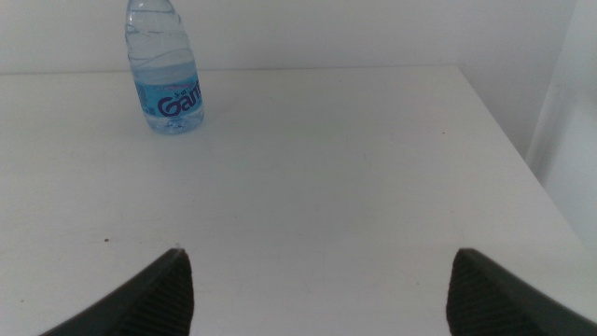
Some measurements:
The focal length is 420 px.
> In the image, to point at the bottle, up or down for the end effector? Format: JSON
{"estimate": "up"}
> What side-to-side motion aligns the claw with the bottle? In m, please. Format: JSON Positive means right.
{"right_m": -0.146}
> Robot self-check: advance 0.5 m in gripper direction; still short of the bottle? Format: JSON
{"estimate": false}
